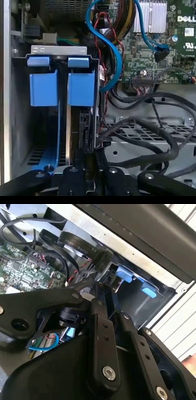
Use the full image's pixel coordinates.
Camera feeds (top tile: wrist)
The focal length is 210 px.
The motherboard seen at (187, 33) lies at roughly 12 inches from the camera.
The disk seen at (78, 121) has a depth from the camera of 7 inches.
The surface at (33, 191) is at a depth of 4 inches.
From where the picture was taken, the surface at (128, 7) is about 9 inches away.
Measured from the camera, the closer of the surface at (157, 29) and the surface at (70, 82) is the surface at (70, 82).
Between the surface at (64, 127) and the surface at (153, 113), the more distant from the lens is the surface at (153, 113).
